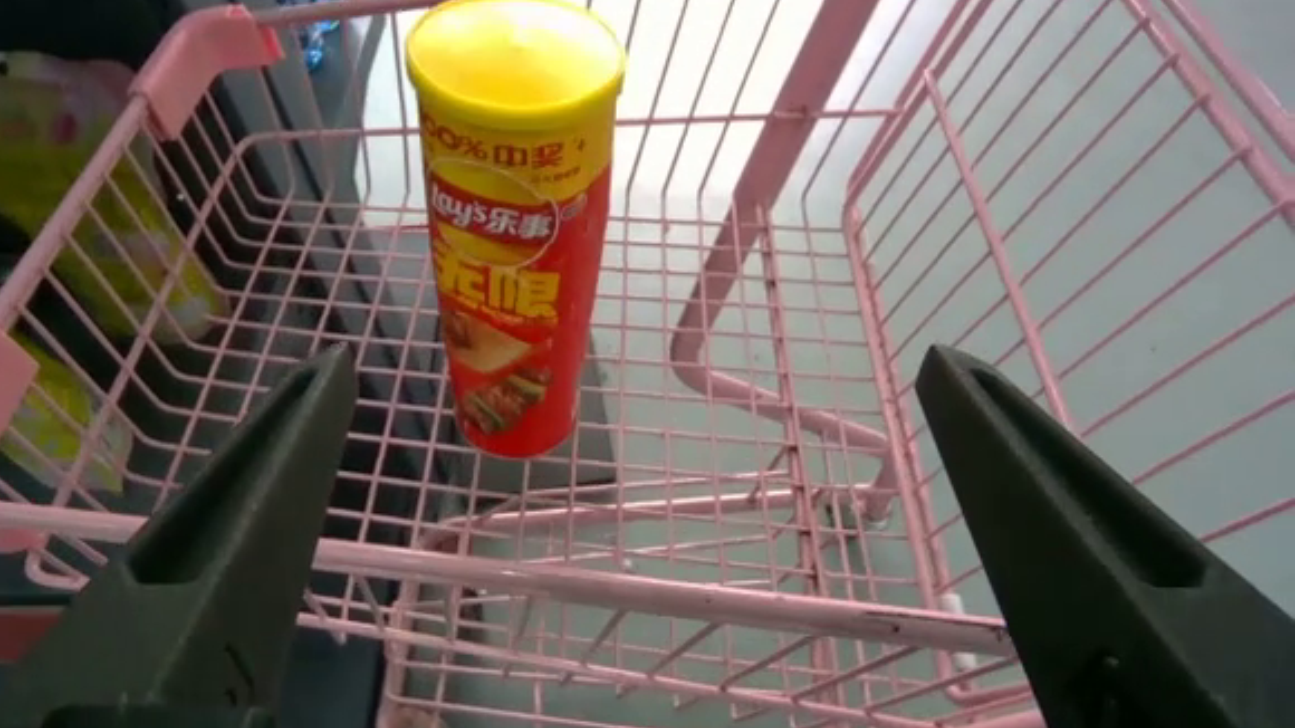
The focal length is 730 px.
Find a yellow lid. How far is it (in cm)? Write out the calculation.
Pixel: (514, 52)
Edges: (407, 61), (624, 61)
Span in pixels = 624 - 407 = 217 px
Actual span ≈ 6.4 cm
Depth = focal length × actual span / span in pixels = 730 × 6.4 / 217 = 21.5 cm
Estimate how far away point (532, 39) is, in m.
0.221
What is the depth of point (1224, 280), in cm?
122.6
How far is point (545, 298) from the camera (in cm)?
27.5
